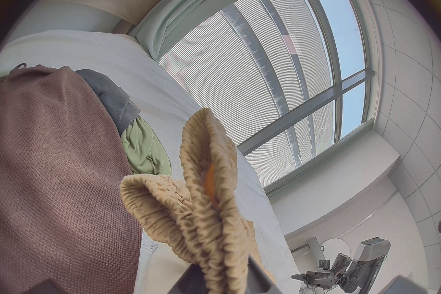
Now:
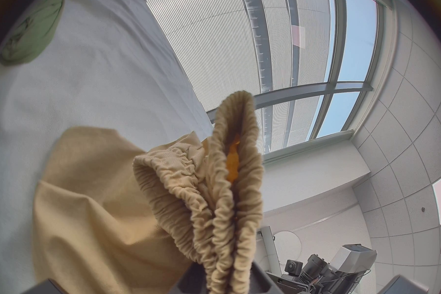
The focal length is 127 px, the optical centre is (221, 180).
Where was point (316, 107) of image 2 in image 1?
[331, 109]
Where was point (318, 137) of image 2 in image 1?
[342, 137]
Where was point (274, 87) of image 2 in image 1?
[289, 107]
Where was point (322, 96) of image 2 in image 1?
[333, 101]
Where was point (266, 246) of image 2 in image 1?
[314, 257]
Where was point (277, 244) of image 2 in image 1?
[326, 253]
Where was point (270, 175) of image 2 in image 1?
[306, 187]
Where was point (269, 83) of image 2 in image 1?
[284, 104]
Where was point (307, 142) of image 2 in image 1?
[334, 146]
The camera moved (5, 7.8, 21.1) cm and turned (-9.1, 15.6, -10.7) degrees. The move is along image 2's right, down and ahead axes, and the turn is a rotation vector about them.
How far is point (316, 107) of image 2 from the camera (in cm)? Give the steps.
Match in image 1: (331, 109)
Lens distortion: too large to triangulate
Depth by eye ≈ 137.3 cm
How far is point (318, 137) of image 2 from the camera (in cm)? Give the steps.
Match in image 1: (342, 137)
Lens distortion: too large to triangulate
Depth by eye ≈ 194.9 cm
